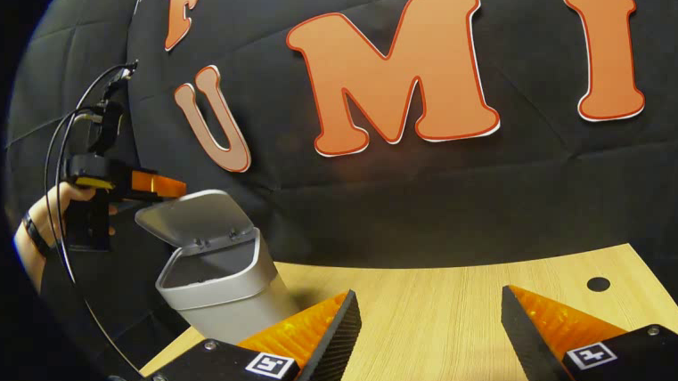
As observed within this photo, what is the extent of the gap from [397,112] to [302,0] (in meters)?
0.320

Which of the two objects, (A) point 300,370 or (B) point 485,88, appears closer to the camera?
(A) point 300,370

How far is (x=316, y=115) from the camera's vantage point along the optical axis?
0.555m

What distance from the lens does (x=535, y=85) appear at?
371mm

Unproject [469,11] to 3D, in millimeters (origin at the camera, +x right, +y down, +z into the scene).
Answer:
(190, -333, 348)

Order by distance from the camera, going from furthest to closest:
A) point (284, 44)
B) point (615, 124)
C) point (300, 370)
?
point (284, 44), point (615, 124), point (300, 370)

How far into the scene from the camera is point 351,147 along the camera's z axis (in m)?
0.557

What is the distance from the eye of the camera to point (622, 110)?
1.009 feet

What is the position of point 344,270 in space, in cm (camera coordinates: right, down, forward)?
(0.5, 24.1, 75.2)

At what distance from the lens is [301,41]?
0.481m

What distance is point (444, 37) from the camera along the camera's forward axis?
0.389m

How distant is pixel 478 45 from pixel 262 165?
0.539 m

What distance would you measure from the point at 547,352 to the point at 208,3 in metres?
0.831

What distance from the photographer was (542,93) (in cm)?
37.2

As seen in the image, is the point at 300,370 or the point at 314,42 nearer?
the point at 300,370

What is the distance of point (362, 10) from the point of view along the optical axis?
1.353ft

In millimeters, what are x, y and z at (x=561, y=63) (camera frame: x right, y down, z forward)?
(359, -243, 331)

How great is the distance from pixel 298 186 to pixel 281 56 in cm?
32.2

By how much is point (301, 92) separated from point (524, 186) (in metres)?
0.482

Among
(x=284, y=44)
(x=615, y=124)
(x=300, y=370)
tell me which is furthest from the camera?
(x=284, y=44)

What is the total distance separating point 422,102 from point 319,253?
0.502m

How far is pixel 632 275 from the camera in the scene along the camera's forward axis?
366 millimetres
